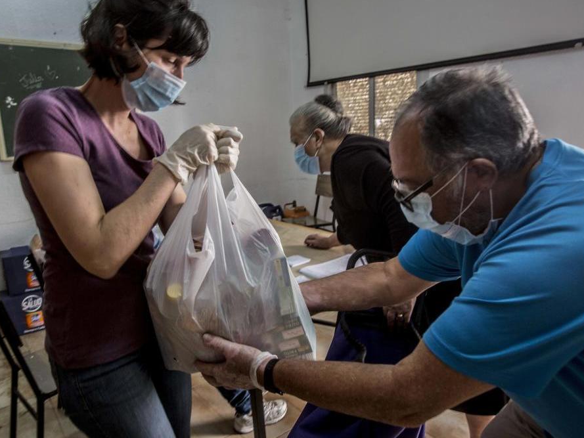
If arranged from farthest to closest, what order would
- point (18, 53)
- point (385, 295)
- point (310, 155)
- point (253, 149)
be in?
point (253, 149)
point (18, 53)
point (310, 155)
point (385, 295)

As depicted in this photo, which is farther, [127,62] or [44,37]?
[44,37]

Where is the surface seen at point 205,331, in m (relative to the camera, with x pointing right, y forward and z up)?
(-0.18, 0.81, -0.23)

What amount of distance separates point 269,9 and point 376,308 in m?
3.84

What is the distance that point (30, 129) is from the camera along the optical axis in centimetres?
66

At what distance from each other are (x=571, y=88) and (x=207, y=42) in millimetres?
2690

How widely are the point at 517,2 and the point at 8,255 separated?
386 centimetres

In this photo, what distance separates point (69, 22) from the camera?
2.95 m

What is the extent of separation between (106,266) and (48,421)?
1.69m

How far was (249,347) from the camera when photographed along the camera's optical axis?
2.69 feet

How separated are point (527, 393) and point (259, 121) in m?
3.97

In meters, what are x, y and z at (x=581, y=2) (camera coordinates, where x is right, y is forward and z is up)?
(1.77, 2.47, 1.33)

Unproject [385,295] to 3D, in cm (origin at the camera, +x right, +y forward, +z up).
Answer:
(27, 118, -22)

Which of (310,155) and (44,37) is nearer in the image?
(310,155)

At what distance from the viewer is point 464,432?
174 centimetres

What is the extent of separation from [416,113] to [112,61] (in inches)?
24.3

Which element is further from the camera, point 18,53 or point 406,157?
point 18,53

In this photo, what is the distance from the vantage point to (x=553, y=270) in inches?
23.6

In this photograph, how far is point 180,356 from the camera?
839 millimetres

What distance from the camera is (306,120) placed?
1.99 metres

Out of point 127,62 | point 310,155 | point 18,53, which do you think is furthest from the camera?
point 18,53

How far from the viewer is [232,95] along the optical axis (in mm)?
4059

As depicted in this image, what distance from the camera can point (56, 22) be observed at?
2.89m
